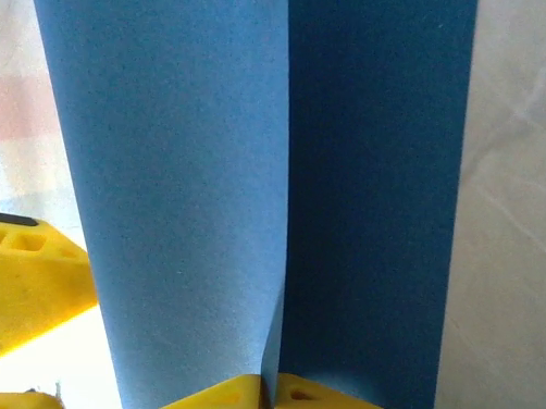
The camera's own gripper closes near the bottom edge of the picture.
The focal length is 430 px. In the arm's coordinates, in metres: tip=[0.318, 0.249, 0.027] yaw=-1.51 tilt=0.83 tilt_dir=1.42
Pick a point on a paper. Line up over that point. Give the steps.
Paper: pixel (186, 170)
Spot straight below the gripper: (299, 375)
Offset right in the picture ≈ -0.031 m
Offset up in the picture ≈ 0.046 m
Picture right, in the arm's axes = (cos(yaw), sin(yaw)) = (cos(-1.51), sin(-1.51)) = (0.061, -0.998)
Picture up, in the arm's axes = (-sin(yaw), cos(yaw)) = (0.998, 0.061)
Move = offset right × picture right + offset up × picture up = -0.031 × (0.061, -0.998) + 0.046 × (0.998, 0.061) = (0.044, 0.034) m
Goal = tip + move = (0.318, 0.249) + (0.044, 0.034) = (0.362, 0.283) m
Distance to move = √(0.044² + 0.034²) = 0.056 m
Already lined up (within 0.02 m)? 0.056 ≥ 0.02, so no
